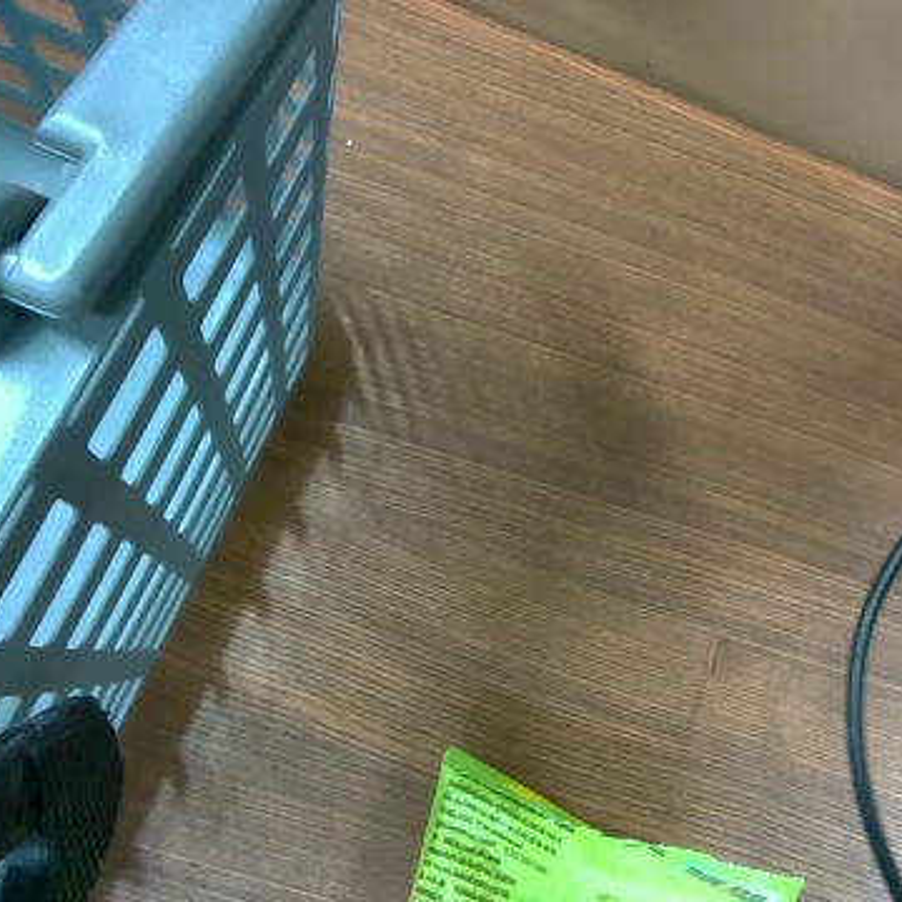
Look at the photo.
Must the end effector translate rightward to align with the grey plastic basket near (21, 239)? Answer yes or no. No.
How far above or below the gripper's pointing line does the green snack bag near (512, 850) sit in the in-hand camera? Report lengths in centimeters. Roughly 19.9 centimeters down.
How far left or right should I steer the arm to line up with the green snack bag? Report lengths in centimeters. Just about 0.7 centimeters to the left.
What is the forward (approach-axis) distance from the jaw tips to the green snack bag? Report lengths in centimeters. Around 14.0 centimeters to go.
